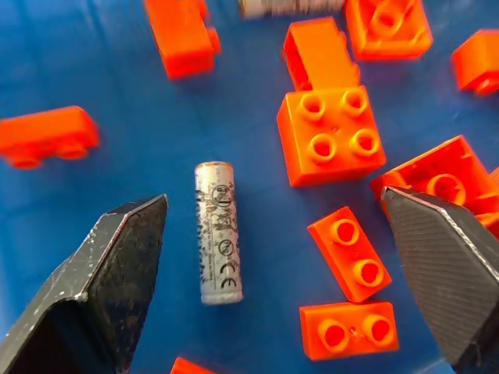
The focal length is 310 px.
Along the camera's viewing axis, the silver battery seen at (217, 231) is 0.104 m out.
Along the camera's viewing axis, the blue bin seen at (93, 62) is 0.126 m out.
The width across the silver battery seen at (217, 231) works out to 0.013 m.
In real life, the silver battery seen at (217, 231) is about 0.048 m long.
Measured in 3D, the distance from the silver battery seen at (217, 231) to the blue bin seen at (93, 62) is 0.089 m.
